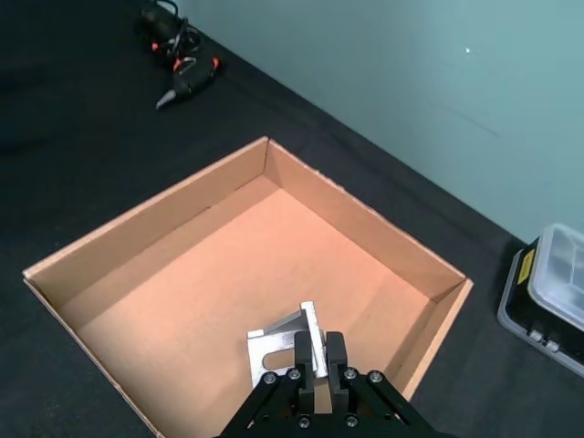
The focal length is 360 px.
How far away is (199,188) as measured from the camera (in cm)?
27.3

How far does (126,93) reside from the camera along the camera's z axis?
376 millimetres

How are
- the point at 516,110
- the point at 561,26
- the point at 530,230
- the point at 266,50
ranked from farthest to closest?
the point at 266,50 → the point at 530,230 → the point at 516,110 → the point at 561,26

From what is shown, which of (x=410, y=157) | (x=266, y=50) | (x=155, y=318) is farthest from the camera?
(x=266, y=50)

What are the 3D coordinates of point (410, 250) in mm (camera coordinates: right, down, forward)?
(90, 23, 273)

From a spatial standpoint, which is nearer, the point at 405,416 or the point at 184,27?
the point at 405,416

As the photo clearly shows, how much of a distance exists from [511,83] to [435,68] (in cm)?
11.5

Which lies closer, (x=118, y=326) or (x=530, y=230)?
(x=118, y=326)

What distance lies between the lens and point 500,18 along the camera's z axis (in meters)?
0.488

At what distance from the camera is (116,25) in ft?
1.513

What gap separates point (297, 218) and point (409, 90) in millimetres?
438

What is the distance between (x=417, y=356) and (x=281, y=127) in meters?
0.265

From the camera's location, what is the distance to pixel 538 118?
1.691ft

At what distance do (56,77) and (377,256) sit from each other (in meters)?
0.371

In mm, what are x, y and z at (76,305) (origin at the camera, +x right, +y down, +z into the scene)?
(-136, 54, 226)

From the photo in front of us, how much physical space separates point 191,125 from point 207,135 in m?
0.022

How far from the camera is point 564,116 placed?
495mm

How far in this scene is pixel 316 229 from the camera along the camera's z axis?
30.5cm

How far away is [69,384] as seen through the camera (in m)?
0.198

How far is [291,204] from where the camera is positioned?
12.52 inches

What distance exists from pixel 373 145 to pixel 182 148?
0.670 ft

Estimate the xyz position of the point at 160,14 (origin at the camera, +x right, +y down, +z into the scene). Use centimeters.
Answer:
(-14.9, -23.3, 40.4)

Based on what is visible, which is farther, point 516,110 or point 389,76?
point 389,76
